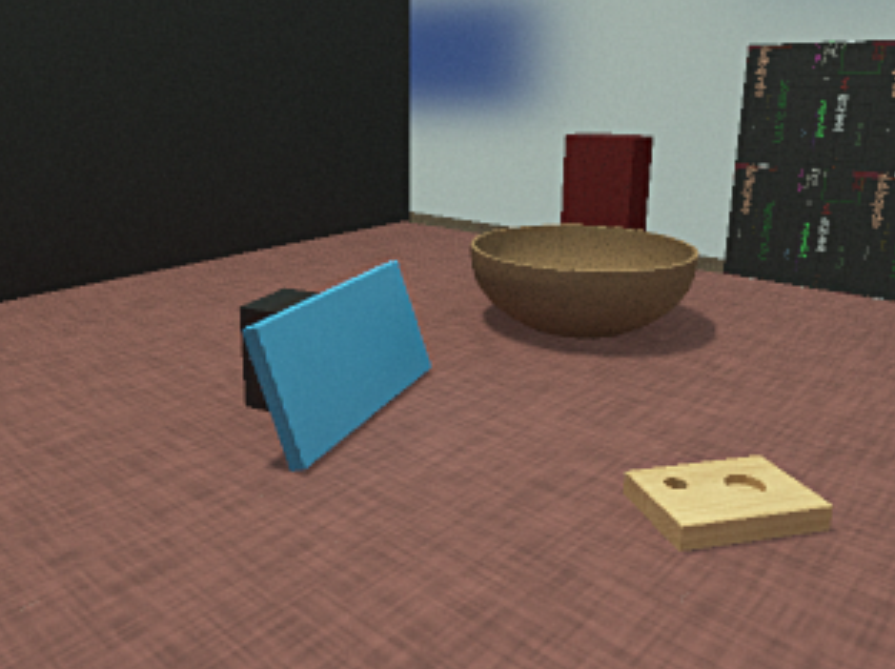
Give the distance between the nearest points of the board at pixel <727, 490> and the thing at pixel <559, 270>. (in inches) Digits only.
6.3

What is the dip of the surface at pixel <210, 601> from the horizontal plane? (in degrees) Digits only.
0

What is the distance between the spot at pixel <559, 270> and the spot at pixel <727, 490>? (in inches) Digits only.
7.9

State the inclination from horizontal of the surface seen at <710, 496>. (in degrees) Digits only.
2

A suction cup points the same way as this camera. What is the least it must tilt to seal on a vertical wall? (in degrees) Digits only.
19

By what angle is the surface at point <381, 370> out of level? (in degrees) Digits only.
70

